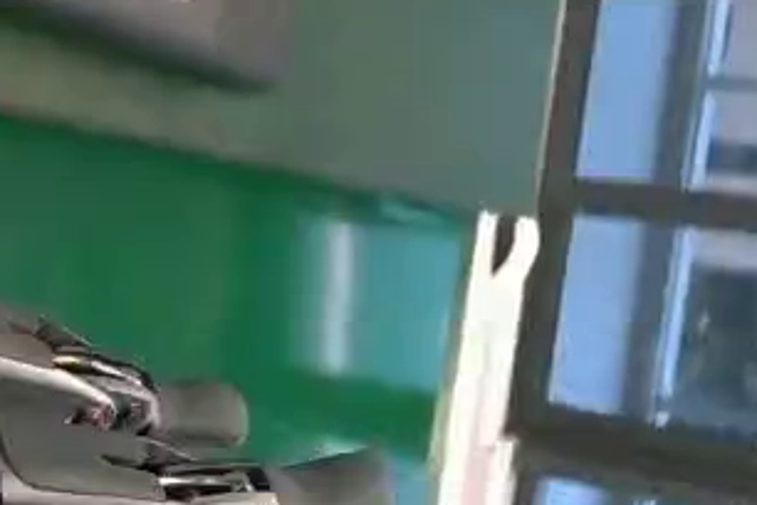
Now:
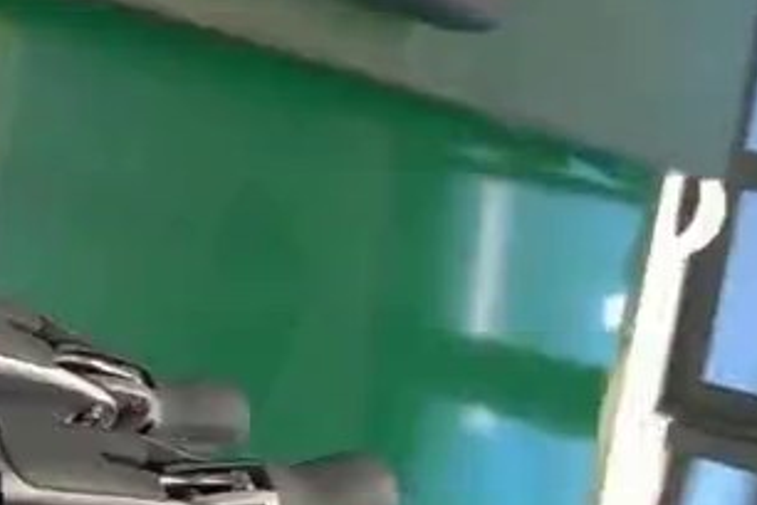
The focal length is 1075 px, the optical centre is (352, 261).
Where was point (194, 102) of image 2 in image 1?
out of view
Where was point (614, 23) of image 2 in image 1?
[411, 76]
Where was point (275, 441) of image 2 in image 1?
hidden
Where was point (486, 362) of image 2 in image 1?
[307, 407]
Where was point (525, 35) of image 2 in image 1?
[319, 93]
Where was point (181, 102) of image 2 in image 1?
out of view
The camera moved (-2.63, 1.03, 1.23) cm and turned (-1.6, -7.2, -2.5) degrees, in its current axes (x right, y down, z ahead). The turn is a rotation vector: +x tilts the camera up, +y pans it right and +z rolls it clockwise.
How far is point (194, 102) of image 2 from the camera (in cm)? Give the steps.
In image 1: out of view, so can't triangulate
Depth ~ 37.4 cm
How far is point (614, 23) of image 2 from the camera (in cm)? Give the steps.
In image 1: (411, 76)
Lens distortion: small
Corrected for the turn = (411, 76) rotated by (1.6, 7.2, 2.5) degrees = (558, 48)
Parallax in x = 558 - 614 = -56 px
Pixels from centre = 558 - 352 = 206 px
Depth = (focal length * move right - pixels from centre * move ahead) / parallax = (1075 * (-2.63) - 206 * 1.23) / (-56) = (-2827.25 - 253.38) / (-56) = -3080.63 / (-56) = 55.0 cm
